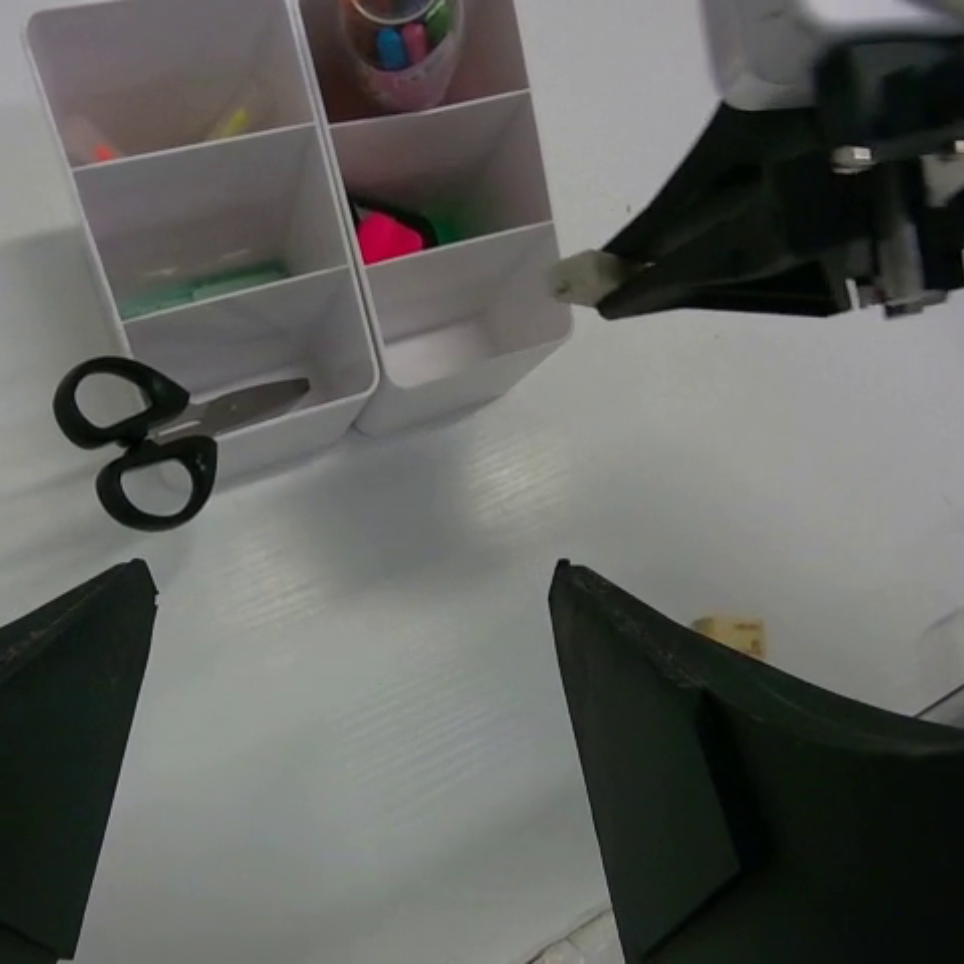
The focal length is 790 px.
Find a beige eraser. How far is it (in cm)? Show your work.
Position in the image: (746, 633)
Edge pixels: (706, 618), (765, 642)
Span in the image = √((765 - 706)² + (642 - 618)²) = 64 px
True span ≈ 3.4 cm
Depth = focal length · true span / span in the image = 790 · 3.4 / 64 = 42.0 cm
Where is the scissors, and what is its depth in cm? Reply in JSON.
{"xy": [173, 430], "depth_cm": 30.0}
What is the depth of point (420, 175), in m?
0.362
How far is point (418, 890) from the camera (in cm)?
34.7
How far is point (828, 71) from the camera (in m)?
0.126
